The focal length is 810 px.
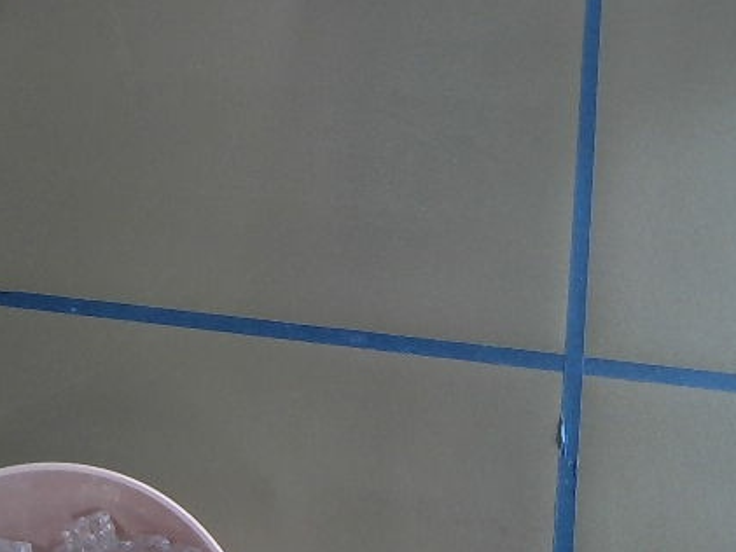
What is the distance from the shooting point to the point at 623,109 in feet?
1.653

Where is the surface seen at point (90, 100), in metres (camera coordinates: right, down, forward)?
(-0.179, -0.113, 0.514)

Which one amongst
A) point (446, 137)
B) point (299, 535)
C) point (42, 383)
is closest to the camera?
point (299, 535)

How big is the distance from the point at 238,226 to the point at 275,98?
0.290 ft

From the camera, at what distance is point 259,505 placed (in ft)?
1.427

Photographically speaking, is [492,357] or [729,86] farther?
[729,86]

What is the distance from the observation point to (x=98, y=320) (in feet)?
1.539

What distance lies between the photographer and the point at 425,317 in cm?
46.6

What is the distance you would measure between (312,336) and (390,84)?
0.169m

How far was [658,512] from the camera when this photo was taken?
1.413ft

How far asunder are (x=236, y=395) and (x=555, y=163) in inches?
9.22

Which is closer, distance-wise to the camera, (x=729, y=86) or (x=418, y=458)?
(x=418, y=458)

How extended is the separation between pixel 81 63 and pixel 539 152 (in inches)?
11.78

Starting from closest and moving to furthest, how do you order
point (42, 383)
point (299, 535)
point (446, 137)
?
point (299, 535) < point (42, 383) < point (446, 137)

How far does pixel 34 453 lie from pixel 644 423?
33.8 cm

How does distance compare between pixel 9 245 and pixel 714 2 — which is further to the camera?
pixel 714 2

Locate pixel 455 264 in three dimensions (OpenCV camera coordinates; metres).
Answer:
(0.051, -0.007, 0.475)

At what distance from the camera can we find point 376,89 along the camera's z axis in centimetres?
51.2

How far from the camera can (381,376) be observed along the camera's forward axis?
45.6 cm

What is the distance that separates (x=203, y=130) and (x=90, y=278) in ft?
0.382

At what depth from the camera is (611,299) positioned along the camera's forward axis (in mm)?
467

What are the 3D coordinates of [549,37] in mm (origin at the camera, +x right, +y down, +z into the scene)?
(115, -151, 521)

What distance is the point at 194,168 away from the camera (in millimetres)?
498
